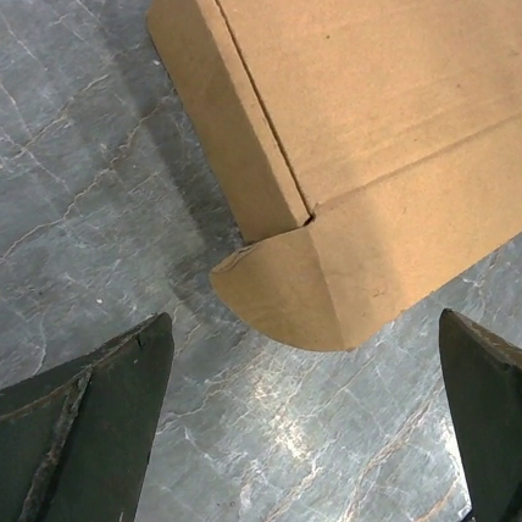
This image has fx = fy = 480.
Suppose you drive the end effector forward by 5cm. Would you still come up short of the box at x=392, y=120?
Yes
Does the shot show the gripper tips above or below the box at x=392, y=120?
In the shot, the gripper tips are below the box at x=392, y=120.
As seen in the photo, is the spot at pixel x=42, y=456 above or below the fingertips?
The spot at pixel x=42, y=456 appears below the fingertips in the photo.
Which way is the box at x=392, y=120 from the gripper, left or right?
Easy: right.
